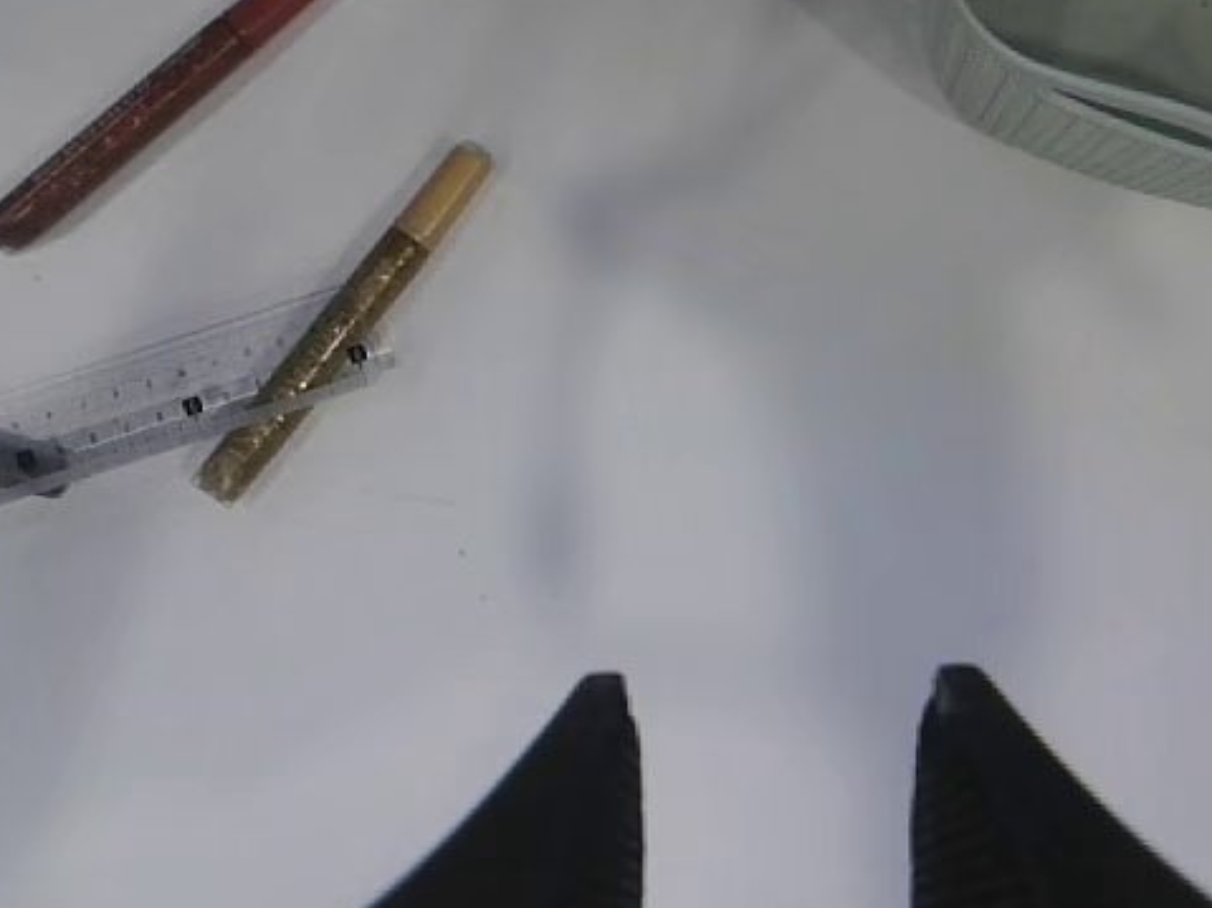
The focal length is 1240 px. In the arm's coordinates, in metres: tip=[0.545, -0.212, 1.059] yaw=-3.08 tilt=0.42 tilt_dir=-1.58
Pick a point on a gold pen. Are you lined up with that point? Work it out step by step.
Gold pen: pixel (345, 317)
Going straight down, the gripper lands at: (727, 521)
Error right in the picture ≈ -0.115 m
Error up in the picture ≈ 0.063 m
Picture right, in the arm's axes = (cos(yaw), sin(yaw)) = (cos(-3.08), sin(-3.08)) = (-0.998, -0.062)
Picture up, in the arm's axes = (-sin(yaw), cos(yaw)) = (0.062, -0.998)
Move = error right * picture right + error up * picture up = -0.115 * (-0.998, -0.062) + 0.063 * (0.062, -0.998) = (0.119, -0.056) m
Goal = tip + move = (0.545, -0.212) + (0.119, -0.056) = (0.664, -0.268) m
Length of the move = sqrt(0.119^2 + (-0.056)^2) = 0.132 m
Lined up (within 0.02 m)? 0.132 >= 0.02, so no
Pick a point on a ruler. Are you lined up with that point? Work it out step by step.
Ruler: pixel (160, 393)
Going straight down, the gripper lands at: (727, 521)
Error right in the picture ≈ -0.173 m
Error up in the picture ≈ 0.041 m
Picture right, in the arm's axes = (cos(yaw), sin(yaw)) = (cos(-3.08), sin(-3.08)) = (-0.998, -0.062)
Picture up, in the arm's axes = (-sin(yaw), cos(yaw)) = (0.062, -0.998)
Move = error right * picture right + error up * picture up = -0.173 * (-0.998, -0.062) + 0.041 * (0.062, -0.998) = (0.175, -0.030) m
Goal = tip + move = (0.545, -0.212) + (0.175, -0.030) = (0.720, -0.242) m
Length of the move = sqrt(0.175^2 + (-0.030)^2) = 0.178 m
Lined up (within 0.02 m)? 0.178 >= 0.02, so no
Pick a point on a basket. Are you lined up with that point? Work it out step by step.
Basket: pixel (1185, 115)
Going straight down, the gripper lands at: (727, 521)
Error right in the picture ≈ 0.111 m
Error up in the picture ≈ 0.105 m
Picture right, in the arm's axes = (cos(yaw), sin(yaw)) = (cos(-3.08), sin(-3.08)) = (-0.998, -0.062)
Picture up, in the arm's axes = (-sin(yaw), cos(yaw)) = (0.062, -0.998)
Move = error right * picture right + error up * picture up = 0.111 * (-0.998, -0.062) + 0.105 * (0.062, -0.998) = (-0.104, -0.112) m
Goal = tip + move = (0.545, -0.212) + (-0.104, -0.112) = (0.441, -0.324) m
Length of the move = sqrt((-0.104)^2 + (-0.112)^2) = 0.153 m
Lined up (within 0.02 m)? 0.153 >= 0.02, so no
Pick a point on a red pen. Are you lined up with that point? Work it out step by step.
Red pen: pixel (155, 99)
Going straight down, the gripper lands at: (727, 521)
Error right in the picture ≈ -0.174 m
Error up in the picture ≈ 0.130 m
Picture right, in the arm's axes = (cos(yaw), sin(yaw)) = (cos(-3.08), sin(-3.08)) = (-0.998, -0.062)
Picture up, in the arm's axes = (-sin(yaw), cos(yaw)) = (0.062, -0.998)
Move = error right * picture right + error up * picture up = -0.174 * (-0.998, -0.062) + 0.130 * (0.062, -0.998) = (0.182, -0.119) m
Goal = tip + move = (0.545, -0.212) + (0.182, -0.119) = (0.727, -0.331) m
Length of the move = sqrt(0.182^2 + (-0.119)^2) = 0.217 m
Lined up (within 0.02 m)? 0.217 >= 0.02, so no
